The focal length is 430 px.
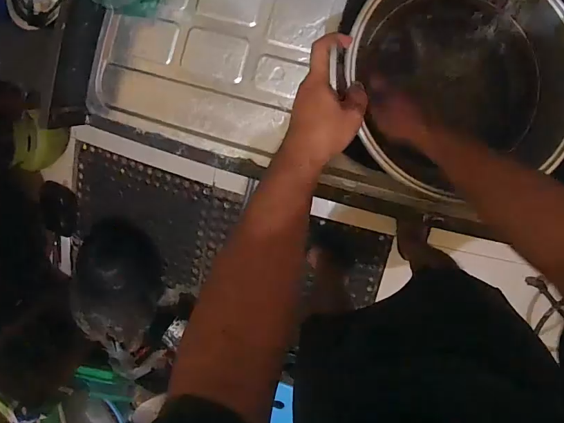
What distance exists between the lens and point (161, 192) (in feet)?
4.621

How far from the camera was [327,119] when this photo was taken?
15.95 inches

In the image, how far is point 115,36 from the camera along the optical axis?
0.559 meters

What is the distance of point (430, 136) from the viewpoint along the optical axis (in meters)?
0.441

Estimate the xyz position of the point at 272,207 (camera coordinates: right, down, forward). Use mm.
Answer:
(-9, -3, 384)

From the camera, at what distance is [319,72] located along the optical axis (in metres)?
0.419

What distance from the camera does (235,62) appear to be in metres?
0.543

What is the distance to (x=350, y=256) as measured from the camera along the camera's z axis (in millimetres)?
1297

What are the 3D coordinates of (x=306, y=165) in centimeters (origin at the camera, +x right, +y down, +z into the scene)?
(2.3, -4.3, 40.3)

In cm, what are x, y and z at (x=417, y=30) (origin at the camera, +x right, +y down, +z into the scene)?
(20.4, -28.0, 59.6)

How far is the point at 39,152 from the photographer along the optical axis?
4.407ft

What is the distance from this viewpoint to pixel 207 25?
0.536 m

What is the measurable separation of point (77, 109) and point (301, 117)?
1.215 ft
